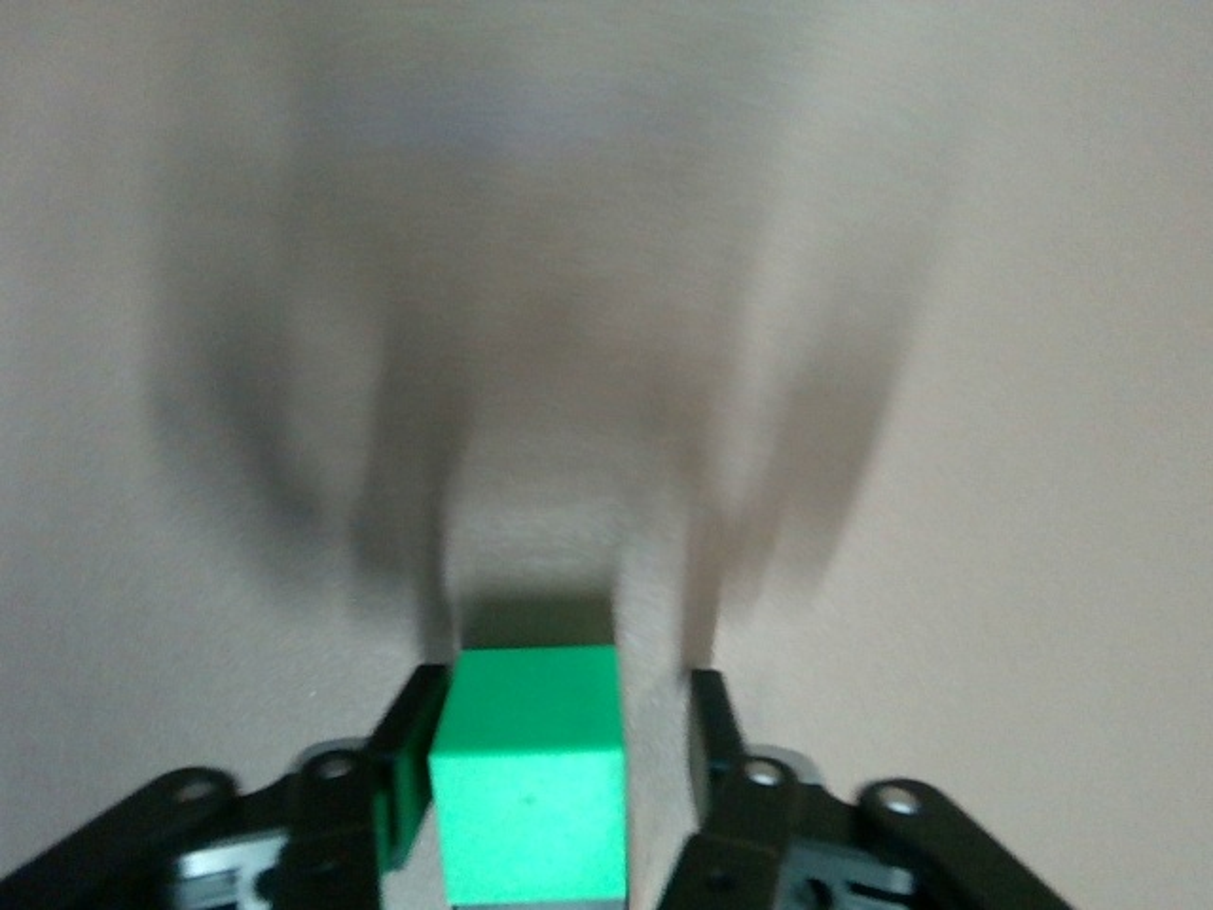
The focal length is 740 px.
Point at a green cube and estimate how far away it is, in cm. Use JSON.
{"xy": [527, 768], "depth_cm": 12.3}
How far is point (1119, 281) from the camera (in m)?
0.133
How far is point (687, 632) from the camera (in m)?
0.160
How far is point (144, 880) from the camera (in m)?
0.095
